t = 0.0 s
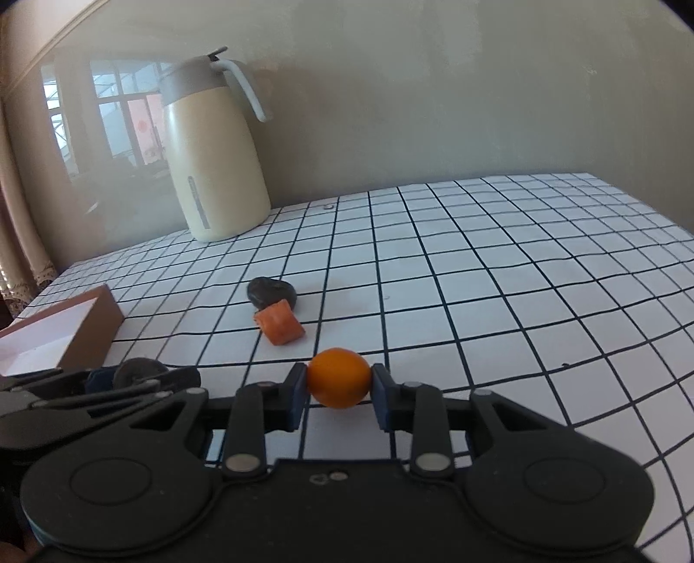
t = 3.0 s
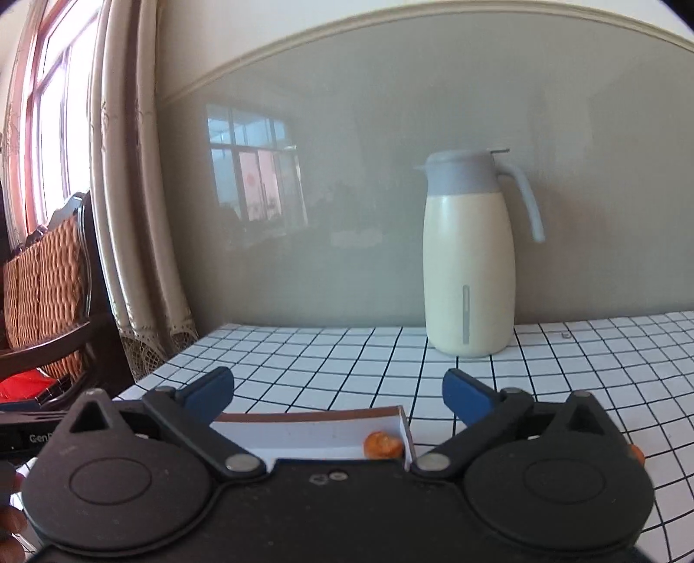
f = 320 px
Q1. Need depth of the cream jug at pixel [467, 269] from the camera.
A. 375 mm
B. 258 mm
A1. A

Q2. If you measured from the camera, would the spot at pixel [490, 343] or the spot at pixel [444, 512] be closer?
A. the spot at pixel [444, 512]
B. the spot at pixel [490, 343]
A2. A

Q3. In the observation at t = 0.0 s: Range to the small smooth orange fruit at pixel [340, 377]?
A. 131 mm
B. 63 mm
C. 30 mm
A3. A

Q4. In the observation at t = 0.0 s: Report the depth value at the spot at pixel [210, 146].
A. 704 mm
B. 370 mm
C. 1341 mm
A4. B

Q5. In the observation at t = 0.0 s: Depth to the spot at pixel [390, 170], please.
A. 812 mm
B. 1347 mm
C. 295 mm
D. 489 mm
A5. D

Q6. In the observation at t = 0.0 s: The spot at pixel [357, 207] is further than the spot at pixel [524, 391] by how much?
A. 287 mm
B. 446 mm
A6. A

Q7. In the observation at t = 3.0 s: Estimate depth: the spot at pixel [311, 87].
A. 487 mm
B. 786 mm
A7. A

